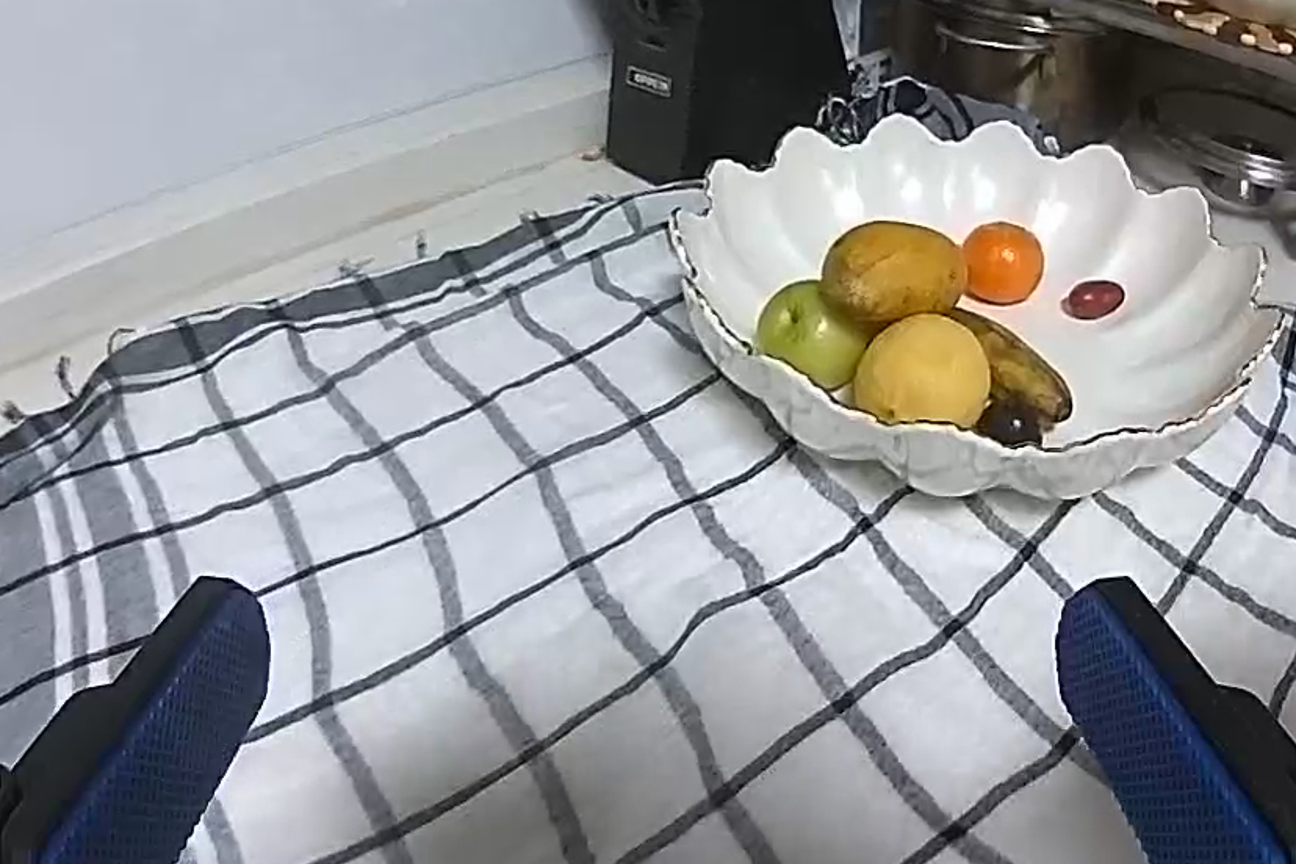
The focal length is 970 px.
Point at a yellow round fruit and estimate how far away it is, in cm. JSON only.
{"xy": [921, 367], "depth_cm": 36.6}
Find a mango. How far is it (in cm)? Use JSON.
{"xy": [889, 270], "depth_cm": 38.6}
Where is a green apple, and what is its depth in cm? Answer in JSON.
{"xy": [808, 327], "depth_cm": 40.1}
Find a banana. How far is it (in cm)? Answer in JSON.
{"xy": [1027, 363], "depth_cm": 39.3}
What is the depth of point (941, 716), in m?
0.29
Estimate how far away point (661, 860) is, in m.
0.25
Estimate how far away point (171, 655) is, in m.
0.09
